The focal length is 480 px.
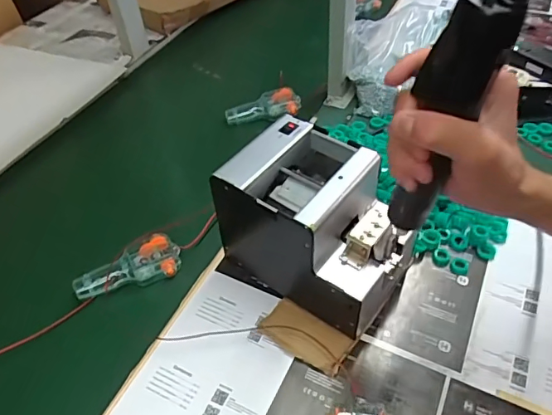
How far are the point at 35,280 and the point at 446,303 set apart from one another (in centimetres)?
69.3

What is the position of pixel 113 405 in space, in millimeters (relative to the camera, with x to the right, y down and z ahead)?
(-159, 194, 466)

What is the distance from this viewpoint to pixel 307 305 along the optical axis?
0.528 meters

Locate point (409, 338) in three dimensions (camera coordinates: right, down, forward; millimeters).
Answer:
(144, 140, 510)

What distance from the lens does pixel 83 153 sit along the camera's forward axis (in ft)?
2.943

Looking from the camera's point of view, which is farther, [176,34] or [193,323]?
[176,34]

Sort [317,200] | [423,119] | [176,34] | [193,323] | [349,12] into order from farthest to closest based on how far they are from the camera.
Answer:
[176,34] > [349,12] > [193,323] > [317,200] > [423,119]

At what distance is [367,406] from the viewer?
0.444 m

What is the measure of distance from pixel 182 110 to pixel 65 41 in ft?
0.956

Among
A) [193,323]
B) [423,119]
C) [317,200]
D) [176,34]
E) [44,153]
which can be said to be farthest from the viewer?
[176,34]

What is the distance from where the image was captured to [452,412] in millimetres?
457

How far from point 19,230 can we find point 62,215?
7.2 cm

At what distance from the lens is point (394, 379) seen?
18.95 inches

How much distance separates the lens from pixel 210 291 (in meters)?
0.552

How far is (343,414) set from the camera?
0.434m

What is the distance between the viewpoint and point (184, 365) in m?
0.492

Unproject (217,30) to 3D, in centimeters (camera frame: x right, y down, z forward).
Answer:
(-13.0, -39.3, 105.6)

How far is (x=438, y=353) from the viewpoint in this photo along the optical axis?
49.7cm

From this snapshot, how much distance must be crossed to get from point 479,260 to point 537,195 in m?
0.246

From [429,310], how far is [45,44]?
37.89 inches

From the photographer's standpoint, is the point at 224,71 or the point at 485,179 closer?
the point at 485,179

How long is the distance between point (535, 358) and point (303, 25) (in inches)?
34.82

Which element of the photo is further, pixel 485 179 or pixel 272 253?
pixel 272 253
